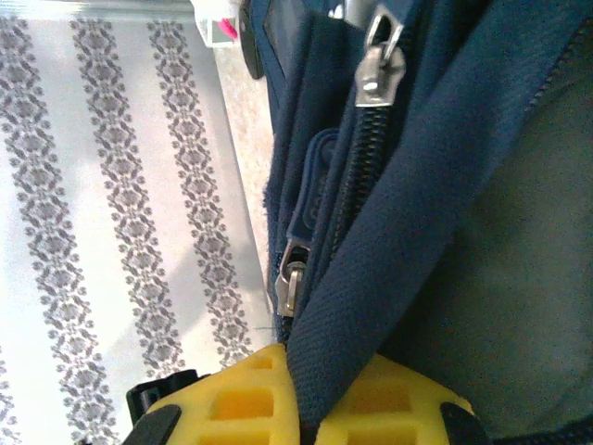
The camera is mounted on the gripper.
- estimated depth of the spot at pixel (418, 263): 6.2 cm
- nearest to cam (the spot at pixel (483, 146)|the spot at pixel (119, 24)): The spot at pixel (483, 146)
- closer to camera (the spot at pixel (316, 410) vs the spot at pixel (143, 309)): The spot at pixel (316, 410)
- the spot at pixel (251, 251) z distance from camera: 75.8 cm
